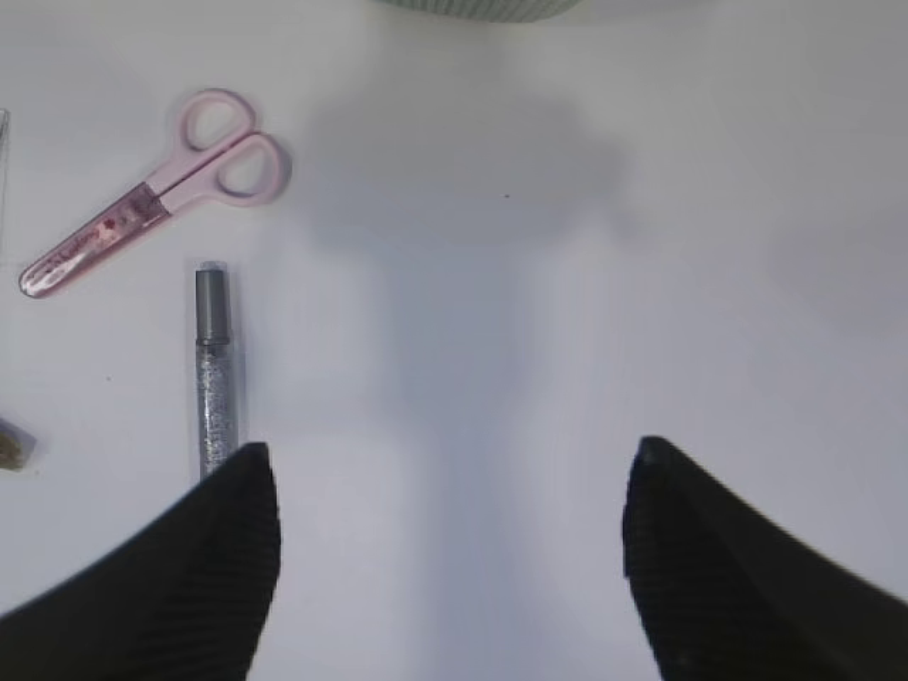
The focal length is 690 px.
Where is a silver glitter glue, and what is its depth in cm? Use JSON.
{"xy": [216, 389], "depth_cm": 30.2}
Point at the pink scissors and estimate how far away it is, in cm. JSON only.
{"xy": [187, 178], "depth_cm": 30.5}
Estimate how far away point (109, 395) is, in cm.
30.7
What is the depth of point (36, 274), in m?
0.301
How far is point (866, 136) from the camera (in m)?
0.344
